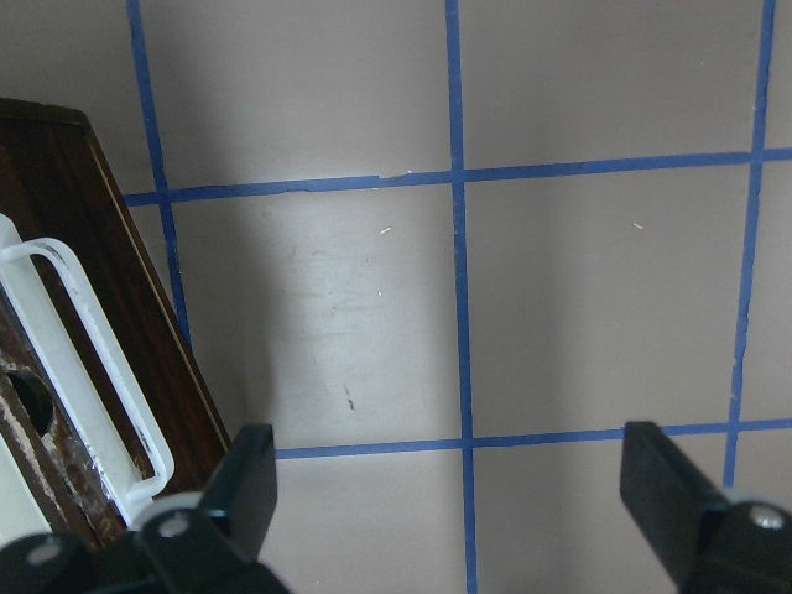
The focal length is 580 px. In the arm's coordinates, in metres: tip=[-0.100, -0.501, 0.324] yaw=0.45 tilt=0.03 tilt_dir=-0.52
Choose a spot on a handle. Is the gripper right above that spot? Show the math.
Handle: at (26, 291)
Spot straight below the gripper: (422, 252)
Gap right in the picture ≈ -0.222 m
Gap up in the picture ≈ 0.007 m (as if seen from straight overhead; perspective puts the point's pixel below the landing spot)
Picture right, in the arm's axes = (cos(yaw), sin(yaw)) = (cos(0.45), sin(0.45)) = (0.900, 0.435)
Picture up, in the arm's axes = (-sin(yaw), cos(yaw)) = (-0.435, 0.900)
Move = gap right * picture right + gap up * picture up = -0.222 * (0.900, 0.435) + 0.007 * (-0.435, 0.900) = (-0.203, -0.090) m
Goal = tip + move = (-0.100, -0.501) + (-0.203, -0.090) = (-0.303, -0.591) m
Length of the move = sqrt((-0.203)^2 + (-0.090)^2) = 0.222 m
Lined up (within 0.02 m)? 0.222 >= 0.02, so no
